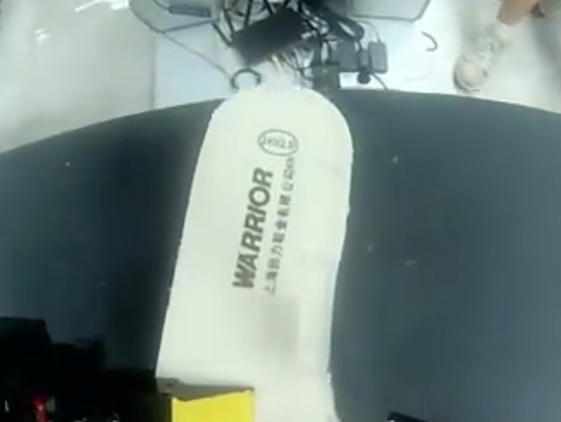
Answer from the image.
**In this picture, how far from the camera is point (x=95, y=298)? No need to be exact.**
31 cm

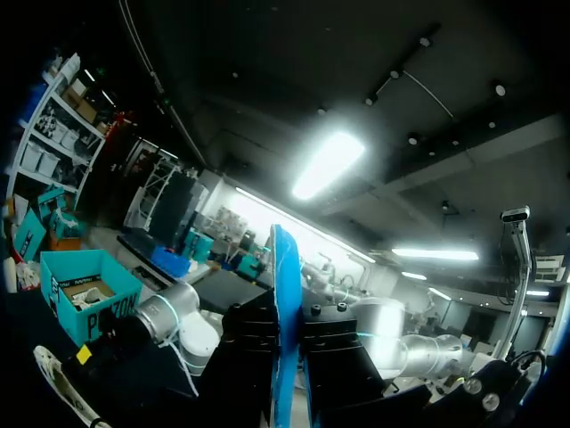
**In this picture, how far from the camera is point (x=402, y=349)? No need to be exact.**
27 cm

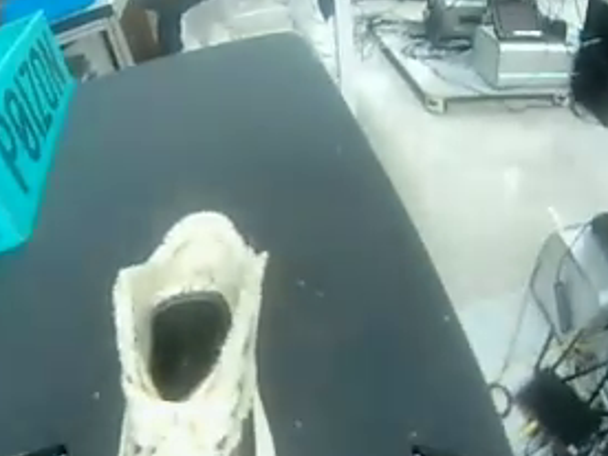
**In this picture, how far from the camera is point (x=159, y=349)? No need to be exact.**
26 cm

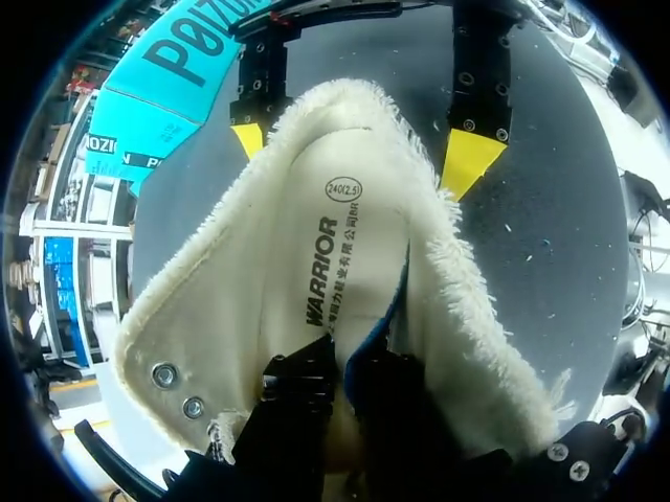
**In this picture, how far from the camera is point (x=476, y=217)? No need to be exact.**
9 cm

